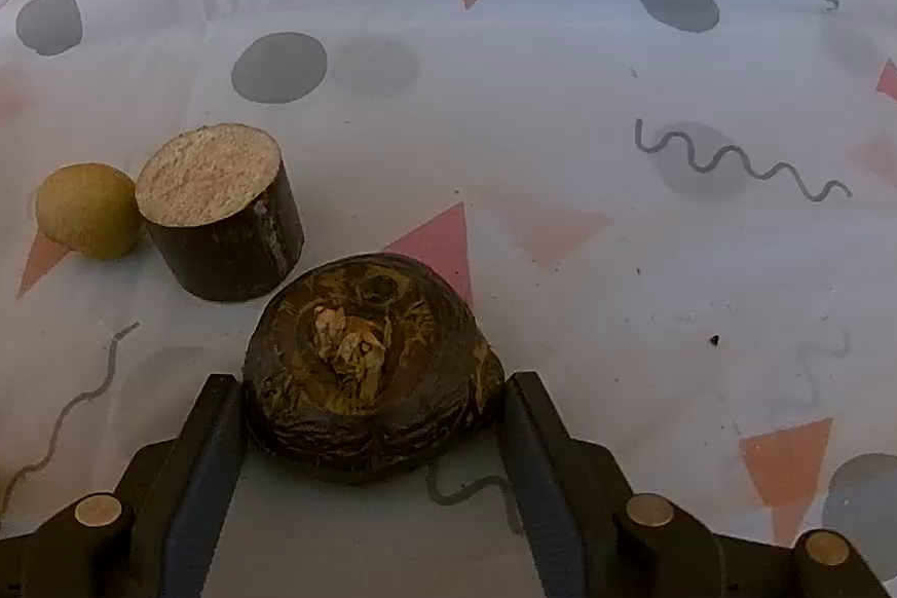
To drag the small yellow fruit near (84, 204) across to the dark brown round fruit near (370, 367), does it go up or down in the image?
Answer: Down
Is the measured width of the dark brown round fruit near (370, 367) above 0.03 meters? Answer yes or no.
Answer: Yes
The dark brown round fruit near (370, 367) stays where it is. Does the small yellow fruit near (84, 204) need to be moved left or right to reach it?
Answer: Right
